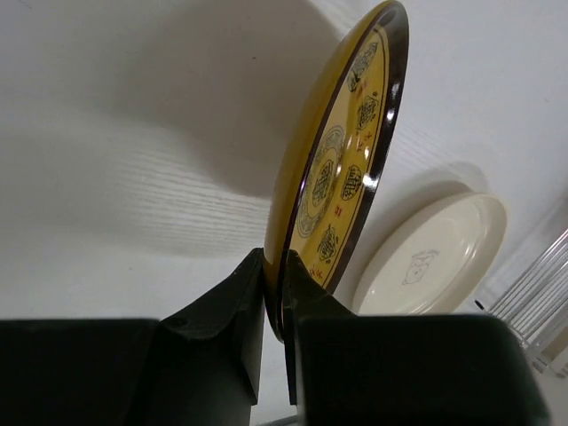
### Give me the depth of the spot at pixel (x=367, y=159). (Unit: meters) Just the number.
0.207

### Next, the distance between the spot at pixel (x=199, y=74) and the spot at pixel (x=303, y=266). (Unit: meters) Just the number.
0.104

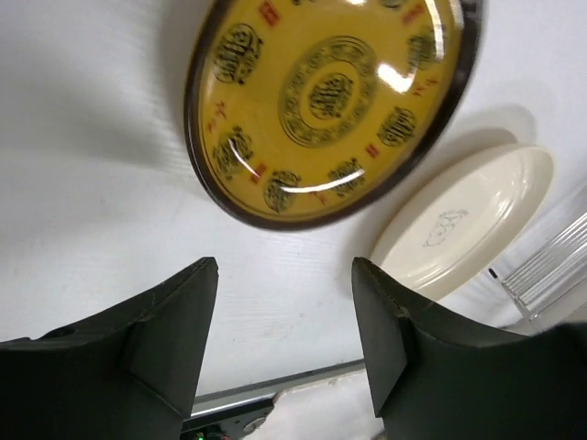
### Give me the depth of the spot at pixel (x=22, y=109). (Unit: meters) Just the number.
0.118

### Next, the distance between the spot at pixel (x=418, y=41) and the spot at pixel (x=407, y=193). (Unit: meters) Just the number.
0.117

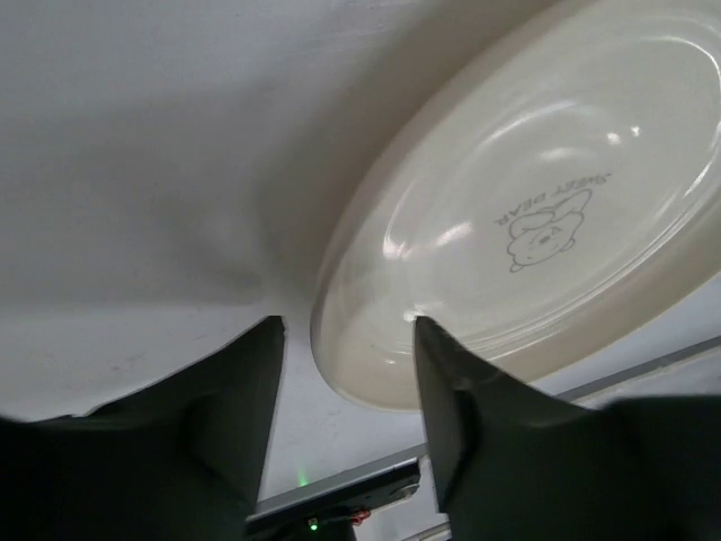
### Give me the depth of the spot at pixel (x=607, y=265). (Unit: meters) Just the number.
0.205

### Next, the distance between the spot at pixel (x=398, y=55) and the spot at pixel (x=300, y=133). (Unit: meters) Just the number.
0.029

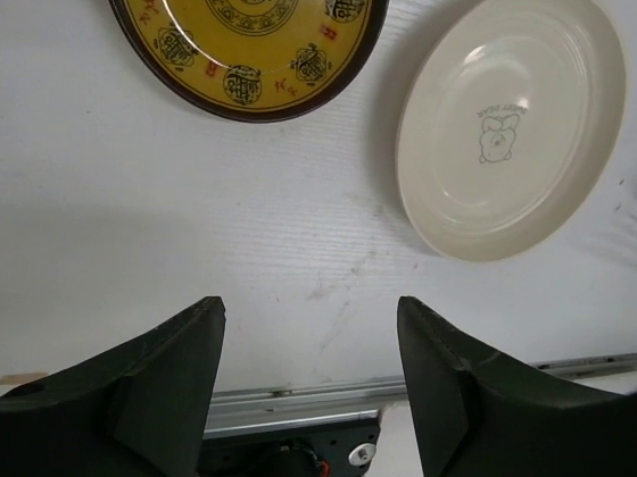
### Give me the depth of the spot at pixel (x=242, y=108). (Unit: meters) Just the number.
0.258

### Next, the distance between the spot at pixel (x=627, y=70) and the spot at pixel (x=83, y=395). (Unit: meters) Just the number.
0.393

